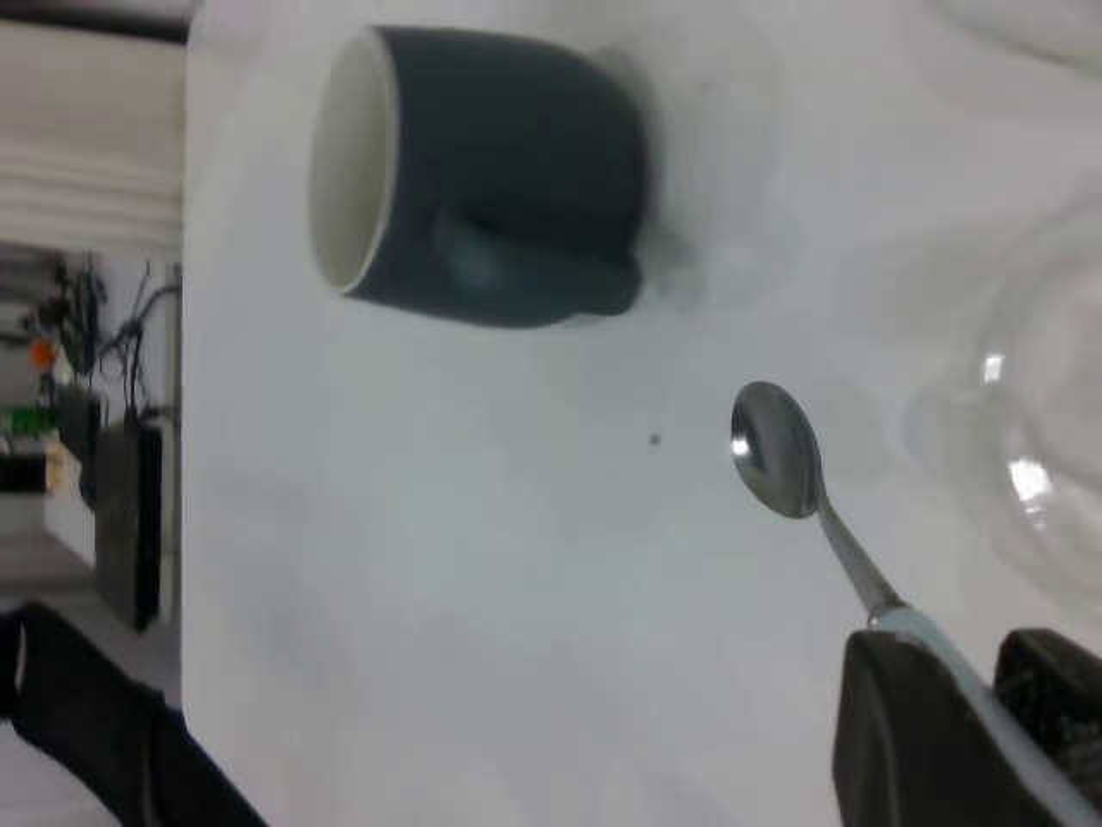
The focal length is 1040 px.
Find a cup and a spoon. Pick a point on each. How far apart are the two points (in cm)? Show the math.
Cup: pixel (479, 159), depth ≈ 29.6 cm
Spoon: pixel (775, 447), depth ≈ 19.8 cm
Offset across the image ≈ 10.0 cm
Depth offset = 29.6 − 19.8 = 9.8 cm
Straight-line distance = √(offset across the image² + depth offset²) = √(10.0² + 9.8²) = 14.0 cm
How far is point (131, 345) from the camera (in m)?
1.464
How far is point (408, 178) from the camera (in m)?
0.286
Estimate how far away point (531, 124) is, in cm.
30.7
